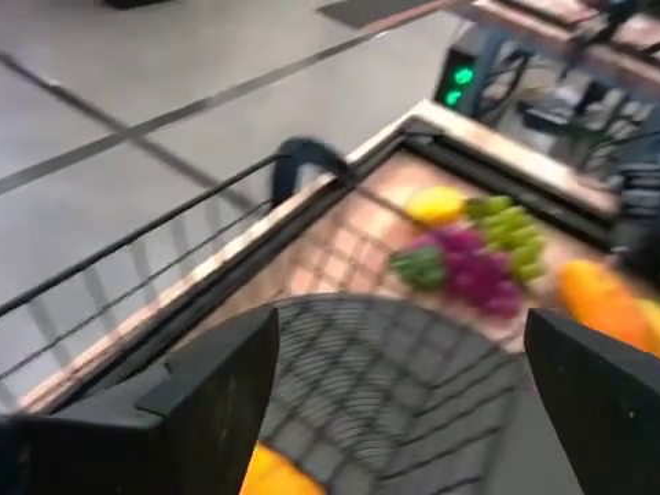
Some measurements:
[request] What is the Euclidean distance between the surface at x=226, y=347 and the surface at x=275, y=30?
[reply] about 11.1 feet
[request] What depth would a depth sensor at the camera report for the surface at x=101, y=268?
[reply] about 4.8 feet
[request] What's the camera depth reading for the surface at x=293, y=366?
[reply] about 1.2 feet
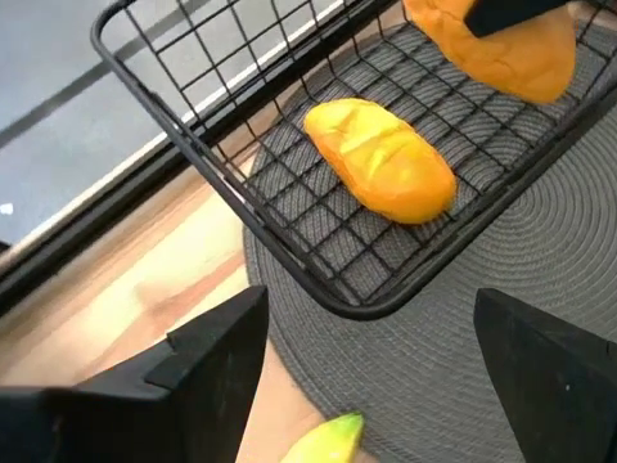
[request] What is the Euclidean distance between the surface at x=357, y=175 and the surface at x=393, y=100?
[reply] about 0.3 feet
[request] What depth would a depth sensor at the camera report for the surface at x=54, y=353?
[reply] about 1.0 feet
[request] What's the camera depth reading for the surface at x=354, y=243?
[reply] about 0.9 feet
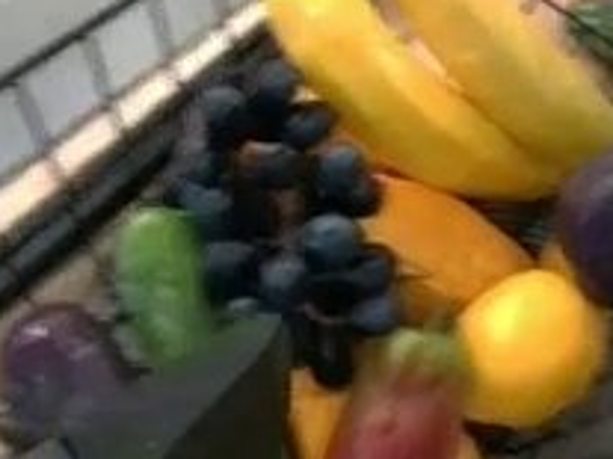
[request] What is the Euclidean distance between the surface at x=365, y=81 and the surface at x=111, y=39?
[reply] about 4.2 feet
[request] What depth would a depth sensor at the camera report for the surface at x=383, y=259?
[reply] about 1.0 feet
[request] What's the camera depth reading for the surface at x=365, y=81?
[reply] about 1.1 feet
